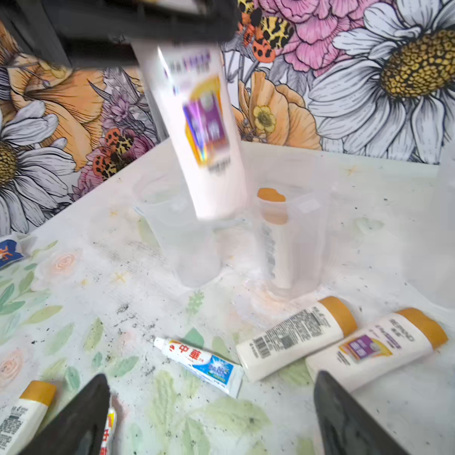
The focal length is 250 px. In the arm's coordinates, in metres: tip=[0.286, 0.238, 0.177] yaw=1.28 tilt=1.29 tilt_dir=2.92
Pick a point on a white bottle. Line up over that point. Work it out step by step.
White bottle: pixel (200, 129)
Spot straight below the gripper: below the picture
Offset right in the picture ≈ 0.006 m
Offset up in the picture ≈ 0.097 m
Picture right, in the arm's axes = (cos(yaw), sin(yaw)) = (cos(1.28), sin(1.28)) = (0.287, 0.958)
Picture up, in the arm's axes = (-sin(yaw), cos(yaw)) = (-0.958, 0.287)
Move = offset right × picture right + offset up × picture up = 0.006 × (0.287, 0.958) + 0.097 × (-0.958, 0.287) = (-0.091, 0.034) m
Goal = tip + move = (0.286, 0.238) + (-0.091, 0.034) = (0.195, 0.272) m
Length of the move = √((-0.091)² + 0.034²) = 0.097 m
Already lined up (within 0.02 m)? 0.097 ≥ 0.02, so no
